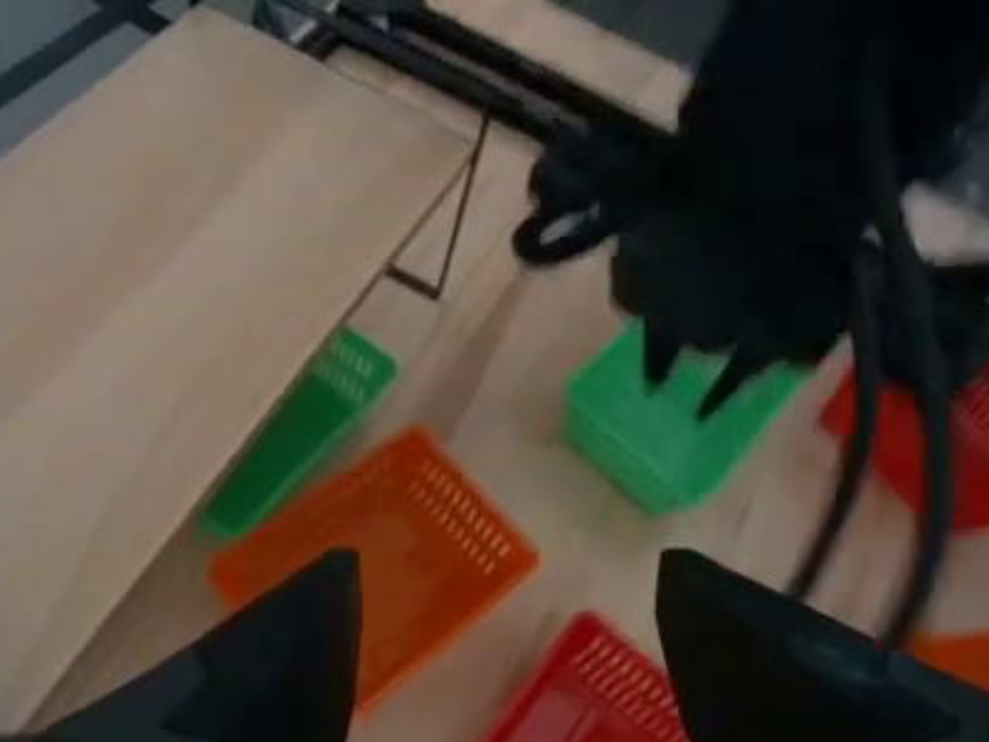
For it to be horizontally centred in the picture, the green basket at pixel (334, 395) would have to travel to the right.
With respect to the orange basket at pixel (400, 509), the fingertips show up on the right side of the frame.
the on-screen vertical direction for getting the orange basket at pixel (400, 509) to the green basket at pixel (334, 395) is up
